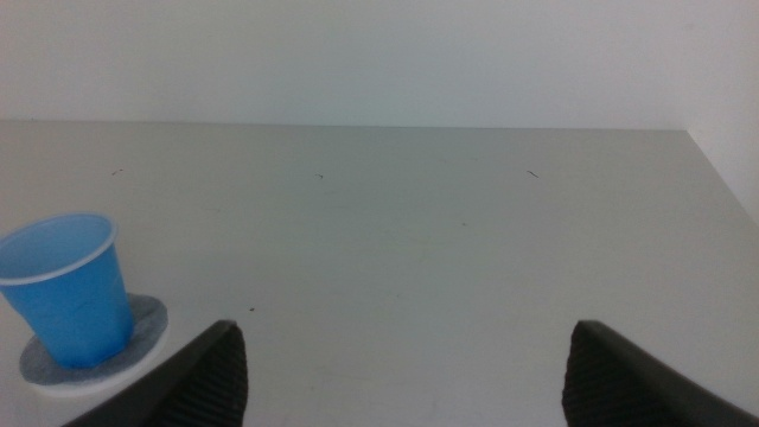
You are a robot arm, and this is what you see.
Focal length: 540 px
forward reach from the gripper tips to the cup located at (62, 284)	6.1 in
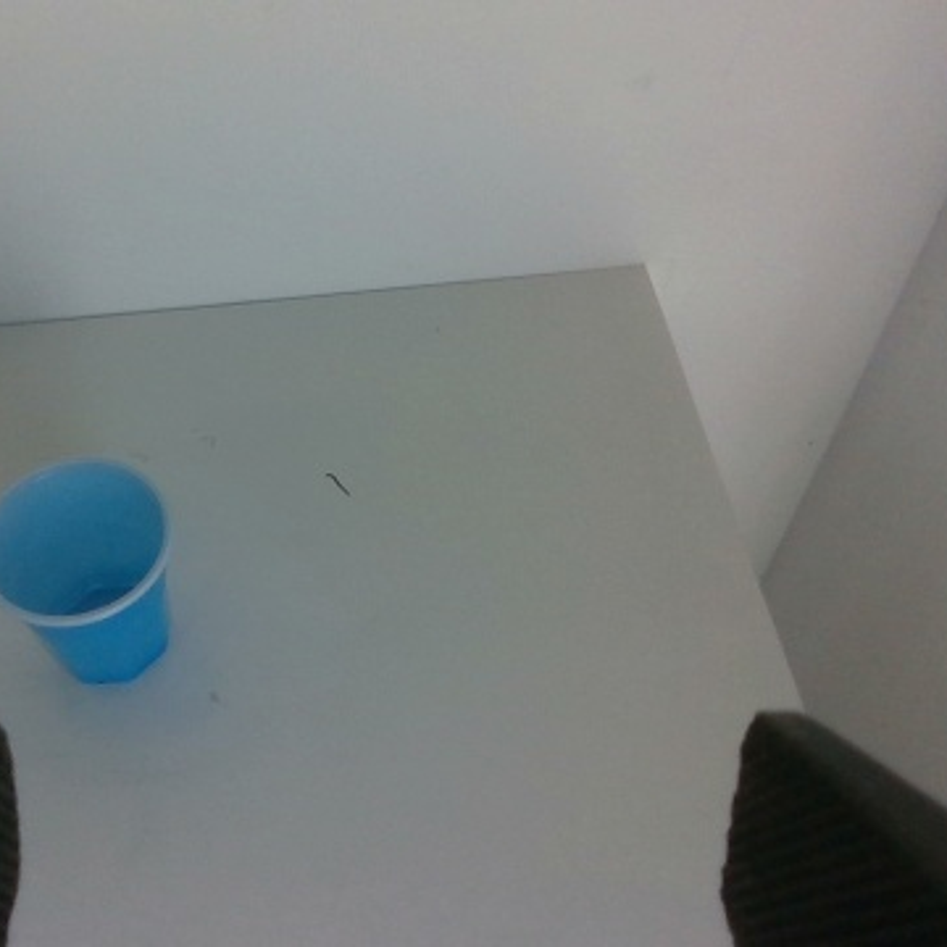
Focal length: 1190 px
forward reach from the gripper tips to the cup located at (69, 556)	13.3 in
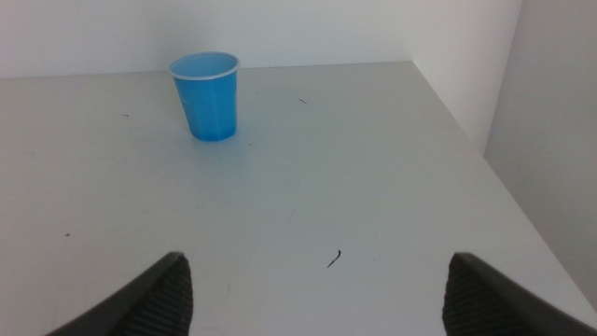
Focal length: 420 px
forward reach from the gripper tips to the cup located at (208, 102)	12.8 in
